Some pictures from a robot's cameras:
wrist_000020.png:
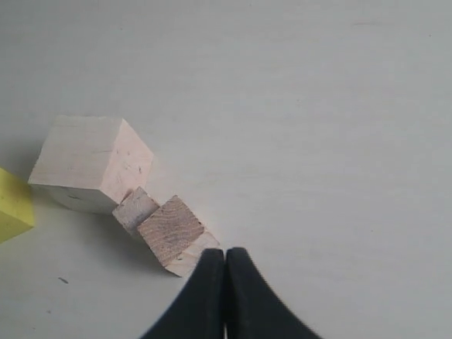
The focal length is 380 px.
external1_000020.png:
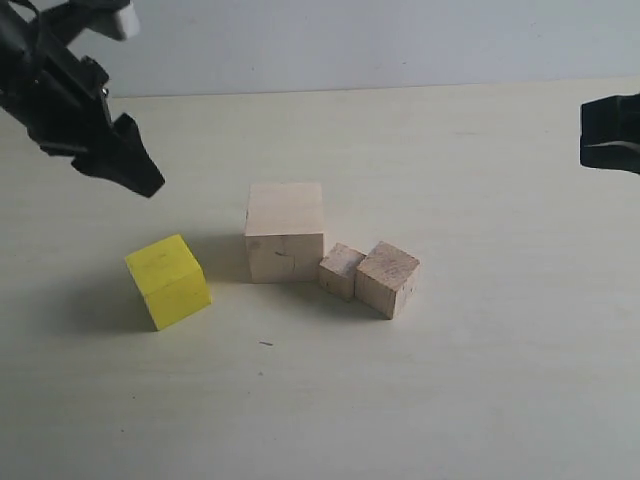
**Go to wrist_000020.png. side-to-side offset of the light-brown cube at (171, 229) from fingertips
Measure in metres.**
left by 0.043

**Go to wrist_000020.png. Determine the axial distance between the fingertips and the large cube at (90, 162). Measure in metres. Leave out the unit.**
0.242

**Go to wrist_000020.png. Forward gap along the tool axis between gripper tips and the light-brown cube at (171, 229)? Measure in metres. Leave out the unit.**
0.202

